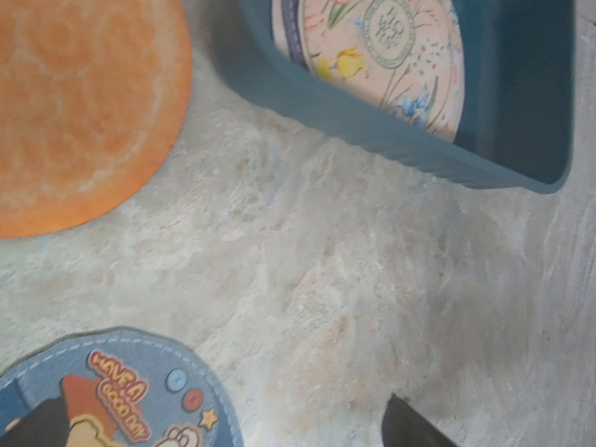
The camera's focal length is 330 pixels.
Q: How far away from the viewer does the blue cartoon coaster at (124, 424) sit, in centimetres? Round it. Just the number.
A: 18
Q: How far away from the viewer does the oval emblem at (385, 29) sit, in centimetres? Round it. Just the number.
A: 30
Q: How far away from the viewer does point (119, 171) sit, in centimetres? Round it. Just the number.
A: 18
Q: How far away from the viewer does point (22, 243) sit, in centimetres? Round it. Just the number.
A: 15
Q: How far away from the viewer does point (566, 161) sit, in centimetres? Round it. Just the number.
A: 36
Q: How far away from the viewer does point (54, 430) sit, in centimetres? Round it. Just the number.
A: 8
